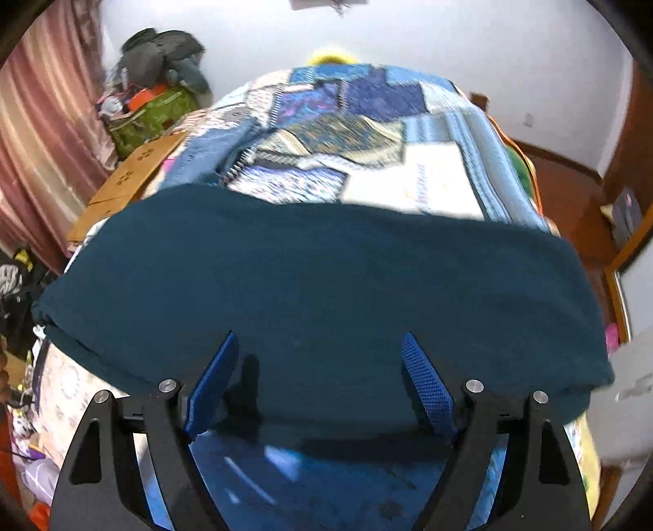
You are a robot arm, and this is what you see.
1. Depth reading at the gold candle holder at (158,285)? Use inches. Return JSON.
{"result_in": null}
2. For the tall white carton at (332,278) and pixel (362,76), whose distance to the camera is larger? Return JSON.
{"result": null}
3. Depth of the bed at (429,180) from the viewer? Use inches. Return JSON.
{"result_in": 11.3}
4. Depth reading at pixel (146,240)? Use inches. Return JSON.
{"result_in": 8.4}
